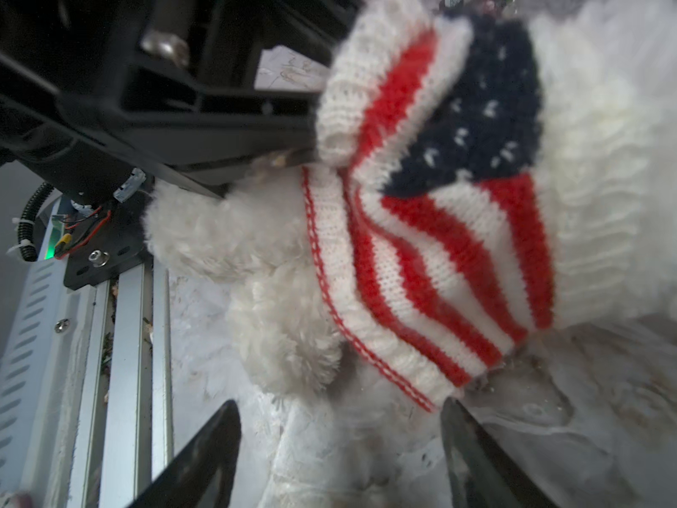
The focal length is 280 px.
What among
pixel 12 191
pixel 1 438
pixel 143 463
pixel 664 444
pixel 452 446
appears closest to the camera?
pixel 452 446

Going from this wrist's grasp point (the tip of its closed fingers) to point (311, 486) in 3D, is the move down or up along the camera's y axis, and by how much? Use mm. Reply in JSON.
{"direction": "down", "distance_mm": 53}

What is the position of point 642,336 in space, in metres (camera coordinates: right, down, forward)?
(0.146, 0.037, 0.136)

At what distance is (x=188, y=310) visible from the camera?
20.3 cm

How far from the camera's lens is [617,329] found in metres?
0.14

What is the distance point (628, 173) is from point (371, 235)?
5.8 centimetres

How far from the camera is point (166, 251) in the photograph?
0.13 metres

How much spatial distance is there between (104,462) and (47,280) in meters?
0.17

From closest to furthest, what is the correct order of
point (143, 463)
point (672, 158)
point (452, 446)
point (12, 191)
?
point (672, 158) → point (452, 446) → point (143, 463) → point (12, 191)

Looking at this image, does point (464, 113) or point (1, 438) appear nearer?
point (464, 113)

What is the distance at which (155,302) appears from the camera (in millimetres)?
213

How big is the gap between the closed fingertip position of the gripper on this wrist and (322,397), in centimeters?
6.4

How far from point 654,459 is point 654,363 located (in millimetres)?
39

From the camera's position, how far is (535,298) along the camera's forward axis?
0.254 ft

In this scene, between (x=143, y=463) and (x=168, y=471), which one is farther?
(x=143, y=463)

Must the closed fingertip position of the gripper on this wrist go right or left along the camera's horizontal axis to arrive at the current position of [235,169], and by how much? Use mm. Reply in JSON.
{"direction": "left", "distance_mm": 32}

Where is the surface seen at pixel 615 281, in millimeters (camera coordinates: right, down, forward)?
(73, 7, 74)

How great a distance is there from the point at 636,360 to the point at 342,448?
144 millimetres

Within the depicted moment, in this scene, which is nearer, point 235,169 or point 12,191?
point 235,169

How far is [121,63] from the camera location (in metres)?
0.06

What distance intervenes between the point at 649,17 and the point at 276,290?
0.427 feet

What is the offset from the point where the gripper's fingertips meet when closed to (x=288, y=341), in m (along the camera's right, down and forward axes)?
(-0.022, -0.013, 0.032)

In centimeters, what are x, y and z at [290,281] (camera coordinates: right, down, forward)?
(-2.1, 1.1, 12.4)

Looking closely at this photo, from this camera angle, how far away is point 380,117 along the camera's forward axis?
66 mm

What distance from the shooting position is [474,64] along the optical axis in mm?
67

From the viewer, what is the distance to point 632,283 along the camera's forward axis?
0.07m

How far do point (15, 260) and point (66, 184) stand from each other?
0.10 m
